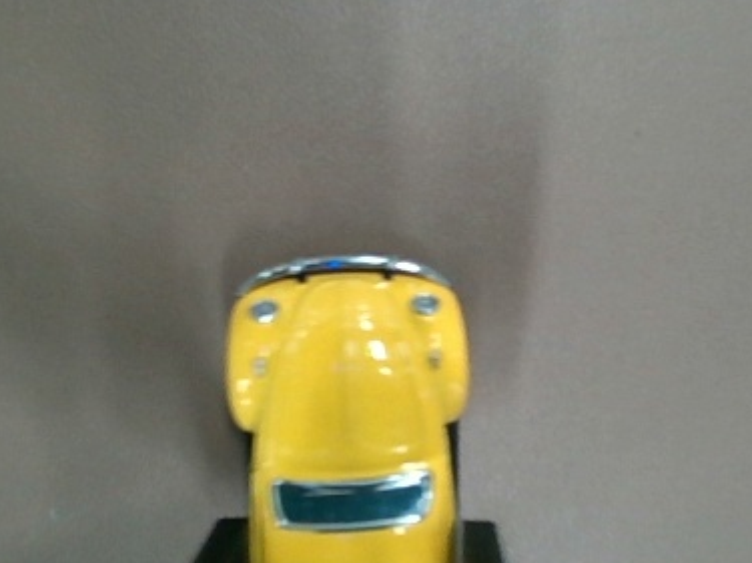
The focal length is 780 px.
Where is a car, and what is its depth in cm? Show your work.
Position in the image: (349, 373)
Edge pixels: (250, 504), (456, 499)
Size in pixels = sqrt((456 - 250)^2 + (504 - 499)^2) = 206 px
Actual size: about 3.8 cm
Distance = focal length * actual size / size in pixels = 780 * 3.8 / 206 = 14.4 cm
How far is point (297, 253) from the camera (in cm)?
16.2
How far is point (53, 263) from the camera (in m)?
0.158
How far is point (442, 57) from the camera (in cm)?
15.7
